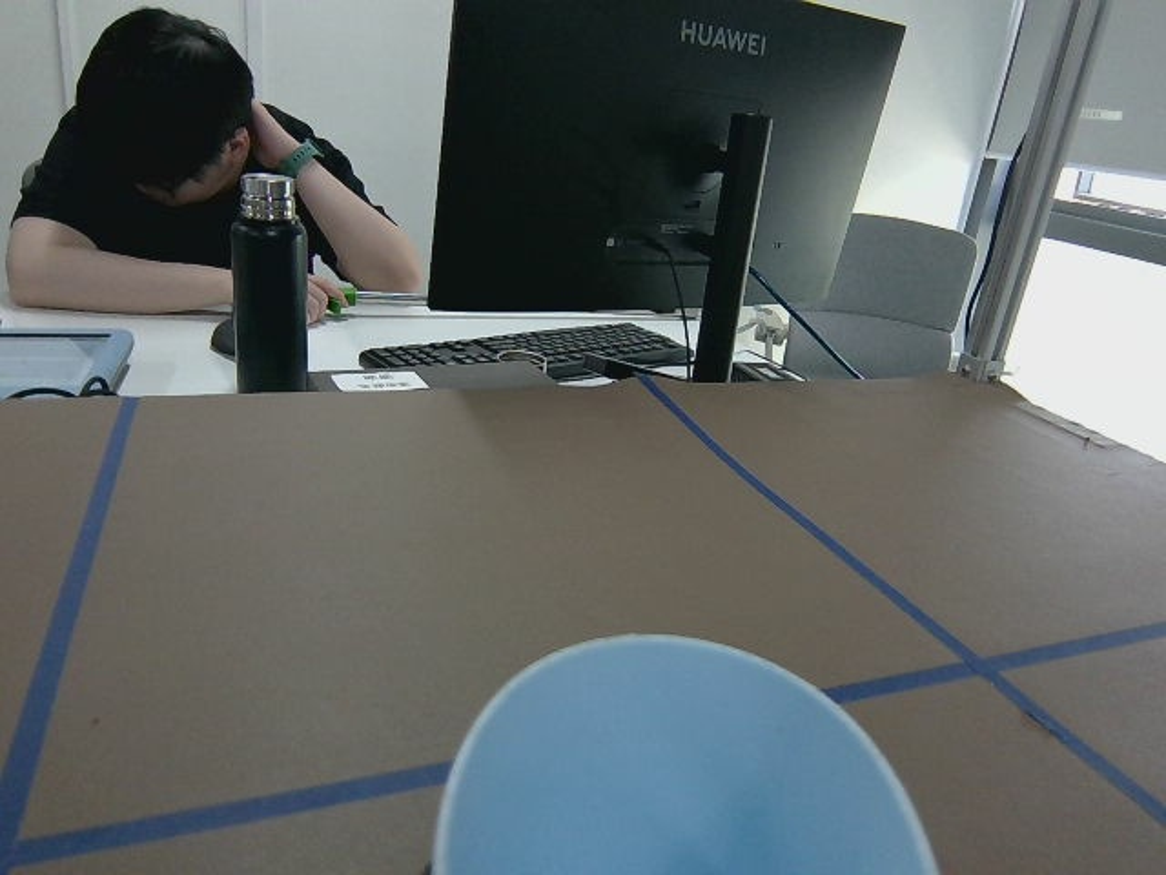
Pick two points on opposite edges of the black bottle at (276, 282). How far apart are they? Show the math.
True size ≈ 6.8 cm
Endpoints: (234, 282), (306, 282)
Size in pixels = 306 − 234 = 72 px
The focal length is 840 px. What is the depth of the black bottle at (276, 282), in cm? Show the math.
Depth = focal length × true size / size in pixels = 840 × 6.8 / 72 = 79.3 cm
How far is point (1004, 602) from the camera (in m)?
0.47
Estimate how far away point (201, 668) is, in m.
0.34
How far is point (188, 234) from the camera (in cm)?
115.0
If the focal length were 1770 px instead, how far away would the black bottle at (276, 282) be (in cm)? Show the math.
Depth = focal length × true size / size in pixels = 1770 × 6.8 / 72 = 167.2 cm
